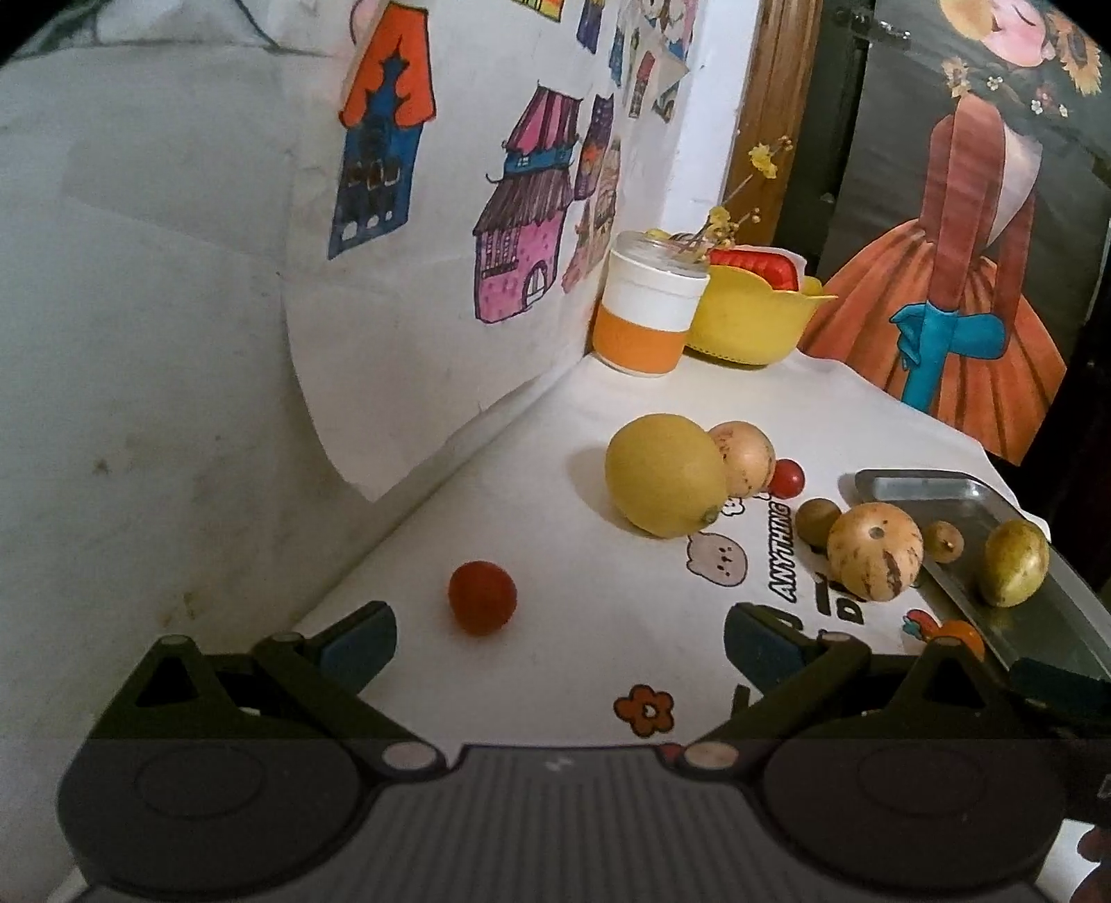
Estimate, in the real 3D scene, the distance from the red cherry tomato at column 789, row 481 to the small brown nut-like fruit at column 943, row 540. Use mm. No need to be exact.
115 mm
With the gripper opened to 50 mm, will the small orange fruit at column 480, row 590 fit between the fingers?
yes
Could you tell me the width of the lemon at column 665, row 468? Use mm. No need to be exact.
54 mm wide.
